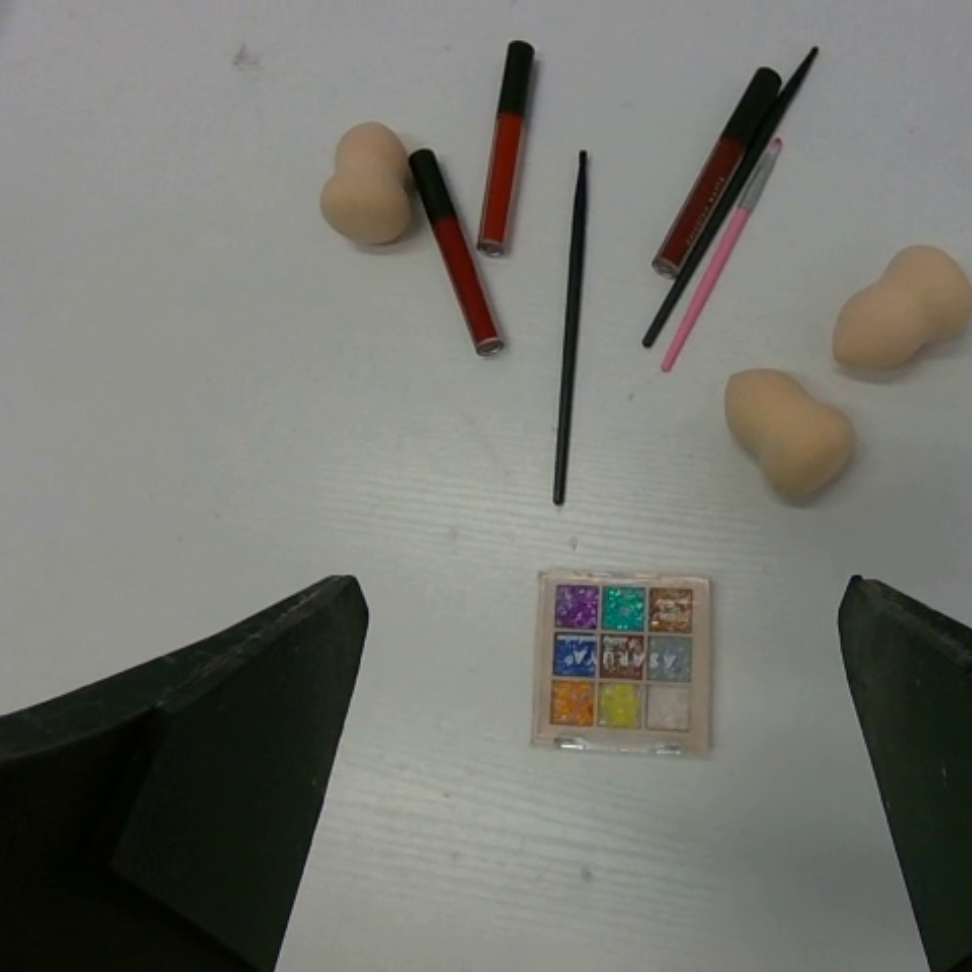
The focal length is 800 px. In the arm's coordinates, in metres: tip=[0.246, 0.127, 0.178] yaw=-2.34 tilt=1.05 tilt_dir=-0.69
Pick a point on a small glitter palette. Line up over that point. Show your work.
Small glitter palette: at (624, 638)
Spot straight below the gripper: (661, 617)
Error right in the image ≈ -0.014 m
Error up in the image ≈ -0.008 m
Image right, in the arm's axes = (cos(yaw), sin(yaw)) = (cos(-2.34), sin(-2.34)) = (-0.696, -0.718)
Image up, in the arm's axes = (-sin(yaw), cos(yaw)) = (0.718, -0.696)
Move = error right × image right + error up × image up = -0.014 × (-0.696, -0.718) + (-0.008) × (0.718, -0.696) = (0.004, 0.016) m
Target = tip + move = (0.246, 0.127) + (0.004, 0.016) = (0.250, 0.143) m
Length of the move = √(0.004² + 0.016²) = 0.016 m
Lined up already (within 0.02 m)? 0.016 < 0.02, so yes
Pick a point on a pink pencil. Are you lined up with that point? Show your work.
Pink pencil: at (762, 171)
Spot straight below the gripper: (661, 617)
Error right in the image ≈ 0.048 m
Error up in the image ≈ 0.195 m
Image right, in the arm's axes = (cos(yaw), sin(yaw)) = (cos(-2.34), sin(-2.34)) = (-0.696, -0.718)
Image up, in the arm's axes = (-sin(yaw), cos(yaw)) = (0.718, -0.696)
Move = error right × image right + error up × image up = 0.048 × (-0.696, -0.718) + 0.195 × (0.718, -0.696) = (0.107, -0.170) m
Target = tip + move = (0.246, 0.127) + (0.107, -0.170) = (0.353, -0.043) m
Length of the move = √(0.107² + (-0.170)²) = 0.201 m
Lined up (within 0.02 m)? 0.201 ≥ 0.02, so no
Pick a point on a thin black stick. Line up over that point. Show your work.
Thin black stick: at (584, 171)
Spot straight below the gripper: (661, 617)
Error right in the image ≈ -0.031 m
Error up in the image ≈ 0.201 m
Image right, in the arm's axes = (cos(yaw), sin(yaw)) = (cos(-2.34), sin(-2.34)) = (-0.696, -0.718)
Image up, in the arm's axes = (-sin(yaw), cos(yaw)) = (0.718, -0.696)
Move = error right × image right + error up × image up = -0.031 × (-0.696, -0.718) + 0.201 × (0.718, -0.696) = (0.166, -0.118) m
Target = tip + move = (0.246, 0.127) + (0.166, -0.118) = (0.412, 0.009) m
Length of the move = √(0.166² + (-0.118)²) = 0.204 m
Lined up already (within 0.02 m)? 0.204 ≥ 0.02, so no
